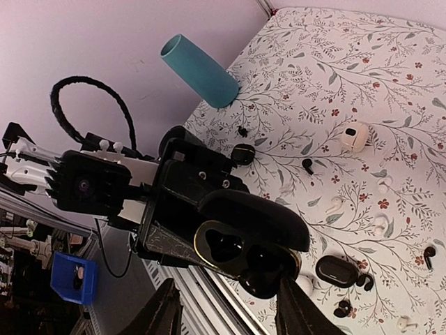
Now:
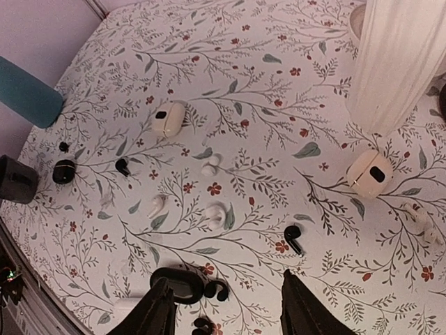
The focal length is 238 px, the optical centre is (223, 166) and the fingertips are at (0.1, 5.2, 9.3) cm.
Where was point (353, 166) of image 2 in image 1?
out of view
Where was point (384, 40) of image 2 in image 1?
out of view
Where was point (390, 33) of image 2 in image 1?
out of view
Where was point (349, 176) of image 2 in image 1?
out of view
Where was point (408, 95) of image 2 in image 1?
out of view
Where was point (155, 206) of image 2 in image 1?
[334, 206]
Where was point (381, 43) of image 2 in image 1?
out of view
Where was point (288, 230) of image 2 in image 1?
[428, 249]
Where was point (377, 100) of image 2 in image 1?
out of view
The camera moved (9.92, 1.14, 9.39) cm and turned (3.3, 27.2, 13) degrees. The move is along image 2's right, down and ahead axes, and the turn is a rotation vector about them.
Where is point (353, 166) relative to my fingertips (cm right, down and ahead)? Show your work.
Same point in image 1: out of view, so can't triangulate
Depth by eye ~ 23.2 cm
Right of the camera ~ 14.1 cm
Down from the camera ~ 0.0 cm
From the fingertips = (right, down, depth) - fingertips = (14.1, 0.0, 23.2) - (0.1, 5.2, 9.3) = (14.0, -5.2, 13.9) cm
Between the fingers? no
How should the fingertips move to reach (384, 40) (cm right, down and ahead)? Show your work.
Same point in image 1: out of view, so can't triangulate
Depth by eye ~ 13.9 cm
Right of the camera ~ 12.6 cm
Down from the camera ~ -9.9 cm
From the fingertips = (right, down, depth) - fingertips = (12.6, -9.9, 13.9) - (0.1, 5.2, 9.3) = (12.5, -15.1, 4.6) cm
Between the fingers? no
